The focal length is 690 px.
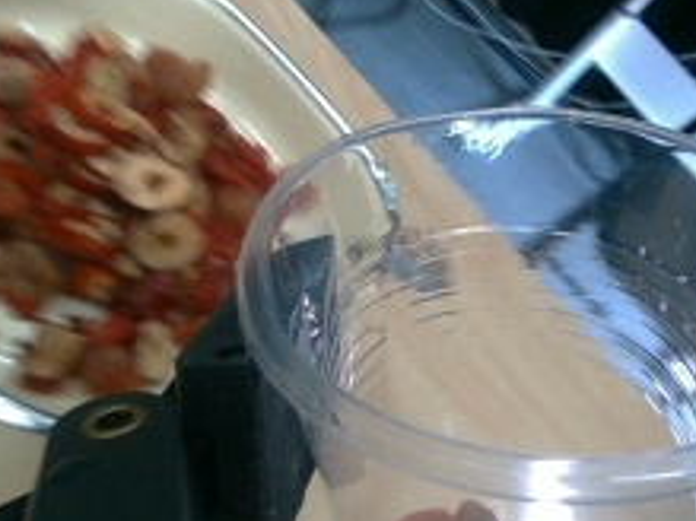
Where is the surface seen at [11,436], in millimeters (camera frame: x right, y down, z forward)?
(-71, 38, 159)

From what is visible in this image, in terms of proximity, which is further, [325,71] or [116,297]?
[325,71]

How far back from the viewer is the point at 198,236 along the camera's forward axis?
17.7cm

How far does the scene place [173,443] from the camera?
0.217ft

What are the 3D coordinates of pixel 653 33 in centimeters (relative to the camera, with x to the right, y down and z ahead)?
(77.1, -57.8, 165.3)

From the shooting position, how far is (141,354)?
0.580 feet

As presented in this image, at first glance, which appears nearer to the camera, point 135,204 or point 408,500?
point 408,500

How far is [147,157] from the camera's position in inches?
6.86

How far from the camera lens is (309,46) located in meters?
0.479

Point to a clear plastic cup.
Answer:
(545,405)

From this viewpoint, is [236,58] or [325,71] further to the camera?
[325,71]

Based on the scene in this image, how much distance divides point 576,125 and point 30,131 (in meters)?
0.136

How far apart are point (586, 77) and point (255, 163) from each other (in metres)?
1.888

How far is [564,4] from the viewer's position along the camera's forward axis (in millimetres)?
1991

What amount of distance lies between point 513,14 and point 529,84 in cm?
26.5

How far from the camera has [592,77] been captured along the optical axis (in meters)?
1.894

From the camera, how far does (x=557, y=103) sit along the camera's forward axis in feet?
6.428

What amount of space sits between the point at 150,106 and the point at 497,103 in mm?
1773
